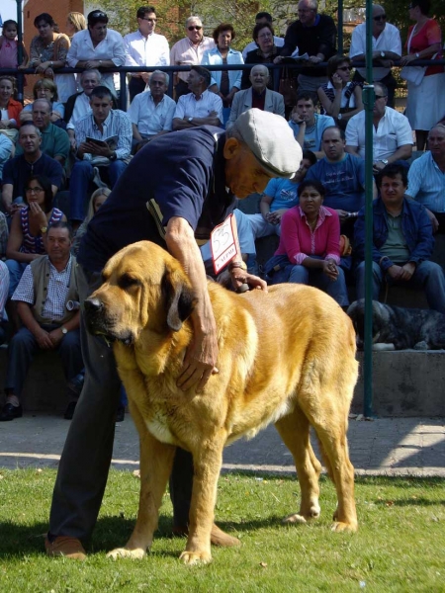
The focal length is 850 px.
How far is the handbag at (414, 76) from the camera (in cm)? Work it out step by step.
Opposite edges: (400, 74), (425, 74)
Physical size: about 37.6 cm
Size in the image = 425 - 400 = 25 px
Depth = focal length * physical size / size in the image = 850 * 37.6 / 25 = 1278.4 cm
